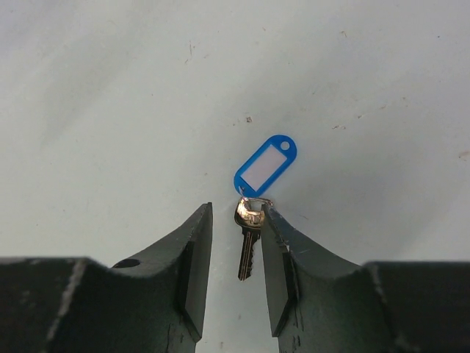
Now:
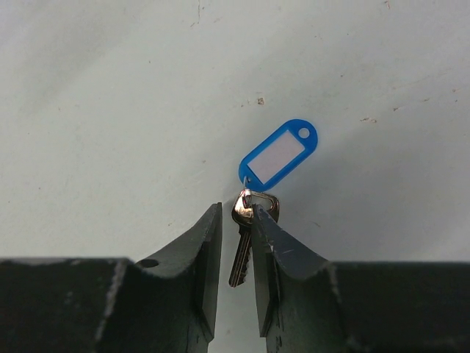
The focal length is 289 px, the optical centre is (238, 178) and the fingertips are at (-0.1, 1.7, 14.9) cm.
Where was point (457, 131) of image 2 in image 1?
[411, 130]
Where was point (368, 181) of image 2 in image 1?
[343, 179]
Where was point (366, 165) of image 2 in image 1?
[339, 166]
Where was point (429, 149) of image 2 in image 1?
[390, 147]
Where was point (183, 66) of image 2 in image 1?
[181, 95]
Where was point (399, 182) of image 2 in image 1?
[369, 178]
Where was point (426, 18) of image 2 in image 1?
[375, 42]
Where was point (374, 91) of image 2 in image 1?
[340, 104]
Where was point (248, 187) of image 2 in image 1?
[243, 195]
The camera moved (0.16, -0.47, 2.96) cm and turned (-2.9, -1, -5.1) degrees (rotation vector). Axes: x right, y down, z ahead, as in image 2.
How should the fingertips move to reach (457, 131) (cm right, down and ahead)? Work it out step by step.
Match in image 1: (411, 130)
Lens distortion: small
Corrected for the turn = (411, 130) rotated by (2.9, 1, 5.1) degrees = (424, 130)
Disparity in x = 424 - 457 = -33 px
Pixels from centre = 424 - 238 = 186 px
Depth = (focal length * move right - pixels from centre * move ahead) / disparity = (289 * 0.16 - 186 * 2.96) / (-33) = (46.24 - 550.56) / (-33) = -504.32 / (-33) = 15.3 cm
Right of the camera ~ 11.8 cm
Down from the camera ~ -2.5 cm
From the fingertips = (right, down, depth) - fingertips = (11.8, -2.5, 15.3) - (-0.1, 1.7, 14.9) = (11.9, -4.2, 0.4) cm
Between the fingers? no
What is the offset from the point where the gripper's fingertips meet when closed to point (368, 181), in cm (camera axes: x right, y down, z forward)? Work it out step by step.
Match in image 1: (343, 179)
Lens distortion: small
Corrected for the turn = (343, 179) rotated by (2.9, 1, 5.1) degrees = (349, 174)
Disparity in x = 349 - 368 = -19 px
Pixels from centre = 349 - 238 = 111 px
Depth = (focal length * move right - pixels from centre * move ahead) / disparity = (289 * 0.16 - 111 * 2.96) / (-19) = (46.24 - 328.56) / (-19) = -282.32 / (-19) = 14.9 cm
Right of the camera = (x - centre x) * depth / focal length = (368 - 238) * 14.9 / 289 = 6.7 cm
Down from the camera = (y - centre y) * depth / focal length = (181 - 178) * 14.9 / 289 = 0.2 cm
From the fingertips = (right, down, depth) - fingertips = (6.7, 0.2, 14.9) - (-0.1, 1.7, 14.9) = (6.8, -1.5, 0.0) cm
Between the fingers? no
